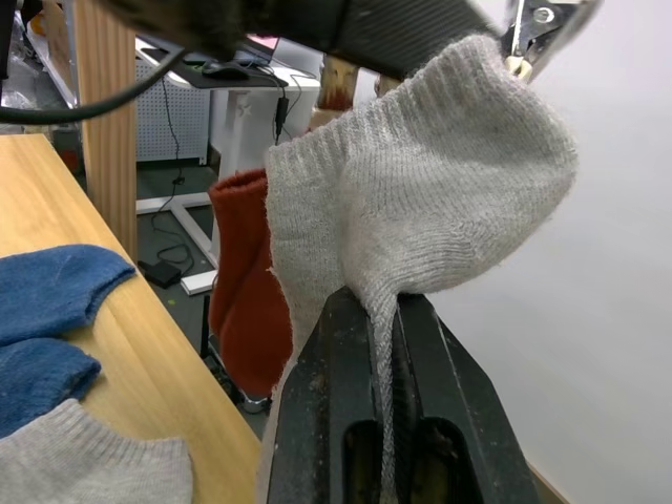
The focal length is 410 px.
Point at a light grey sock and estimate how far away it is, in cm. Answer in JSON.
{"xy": [420, 209], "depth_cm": 8.3}
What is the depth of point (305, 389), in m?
0.064
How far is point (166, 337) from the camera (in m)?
0.297
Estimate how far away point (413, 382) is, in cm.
6.3
